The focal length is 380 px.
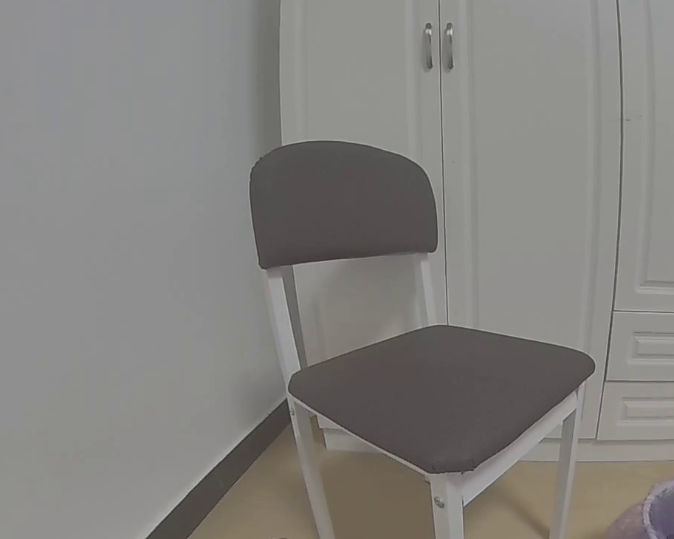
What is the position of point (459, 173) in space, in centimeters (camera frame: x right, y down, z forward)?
(26.1, -22.3, 83.6)

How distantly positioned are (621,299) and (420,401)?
617mm

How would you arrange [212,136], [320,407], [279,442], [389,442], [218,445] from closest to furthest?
1. [389,442]
2. [320,407]
3. [218,445]
4. [212,136]
5. [279,442]

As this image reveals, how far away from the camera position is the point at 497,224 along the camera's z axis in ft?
2.684

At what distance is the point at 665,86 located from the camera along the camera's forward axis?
624 millimetres

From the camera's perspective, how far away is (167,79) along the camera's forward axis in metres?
0.931

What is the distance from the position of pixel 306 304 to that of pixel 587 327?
0.710 metres

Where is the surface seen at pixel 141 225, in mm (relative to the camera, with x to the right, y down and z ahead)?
(-436, -109, 869)

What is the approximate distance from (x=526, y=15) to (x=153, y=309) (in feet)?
3.422

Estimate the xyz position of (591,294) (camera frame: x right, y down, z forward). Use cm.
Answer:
(57.1, 3.6, 74.7)

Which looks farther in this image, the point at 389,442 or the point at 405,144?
the point at 405,144

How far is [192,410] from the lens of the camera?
0.945 meters

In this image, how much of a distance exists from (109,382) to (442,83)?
93.3cm

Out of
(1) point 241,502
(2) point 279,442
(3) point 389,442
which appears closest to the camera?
(3) point 389,442

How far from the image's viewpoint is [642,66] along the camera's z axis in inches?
25.25

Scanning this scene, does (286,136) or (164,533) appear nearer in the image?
(164,533)

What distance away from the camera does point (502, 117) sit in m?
0.784

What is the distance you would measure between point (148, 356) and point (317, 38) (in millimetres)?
825

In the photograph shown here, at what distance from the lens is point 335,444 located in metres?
1.096

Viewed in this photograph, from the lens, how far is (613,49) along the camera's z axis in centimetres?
66.4

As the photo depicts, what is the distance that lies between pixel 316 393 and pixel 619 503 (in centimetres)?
77.0

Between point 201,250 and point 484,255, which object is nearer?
point 484,255

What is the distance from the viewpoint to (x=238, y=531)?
808mm
